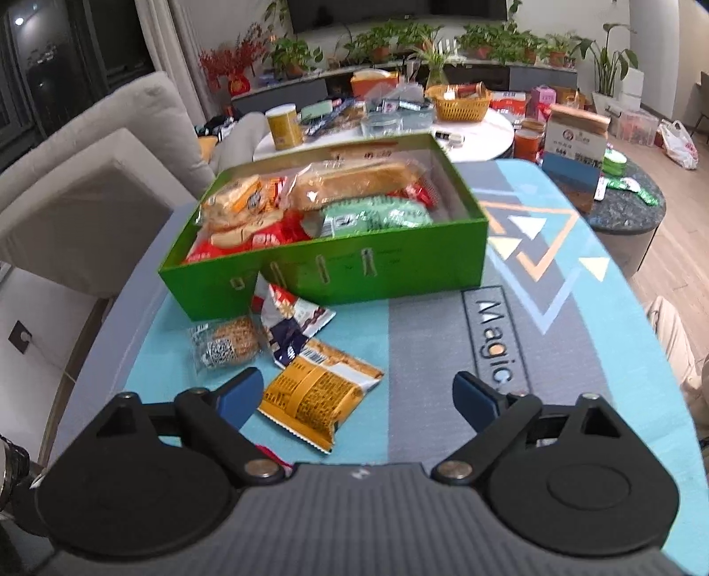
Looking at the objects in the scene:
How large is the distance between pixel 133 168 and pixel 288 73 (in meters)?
2.02

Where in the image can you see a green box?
[337, 270]

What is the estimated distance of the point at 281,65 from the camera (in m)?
1.84

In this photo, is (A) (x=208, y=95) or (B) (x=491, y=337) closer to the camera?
(B) (x=491, y=337)

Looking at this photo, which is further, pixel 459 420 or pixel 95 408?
pixel 95 408

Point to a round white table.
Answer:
(484, 139)

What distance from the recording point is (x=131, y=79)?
1346 mm

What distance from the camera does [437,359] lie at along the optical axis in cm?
23.2

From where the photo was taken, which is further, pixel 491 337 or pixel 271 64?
pixel 271 64

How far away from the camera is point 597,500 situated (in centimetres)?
3.8

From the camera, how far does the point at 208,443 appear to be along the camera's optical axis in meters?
0.06

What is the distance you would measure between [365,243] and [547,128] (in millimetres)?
596

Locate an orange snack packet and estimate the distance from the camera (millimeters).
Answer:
(317, 395), 209 millimeters

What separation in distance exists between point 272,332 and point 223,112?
245.8cm

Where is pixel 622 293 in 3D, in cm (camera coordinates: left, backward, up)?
(-24.9, -23.7, 0.1)

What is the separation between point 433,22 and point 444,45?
203mm

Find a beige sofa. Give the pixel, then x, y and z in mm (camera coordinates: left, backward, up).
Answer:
(89, 177), at (417, -358, 181)

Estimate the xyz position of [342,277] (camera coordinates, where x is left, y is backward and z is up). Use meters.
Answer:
(0.013, -0.260, 0.014)

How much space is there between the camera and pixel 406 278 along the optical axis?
26.3cm

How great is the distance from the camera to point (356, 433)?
7.96 inches

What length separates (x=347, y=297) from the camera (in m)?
0.28
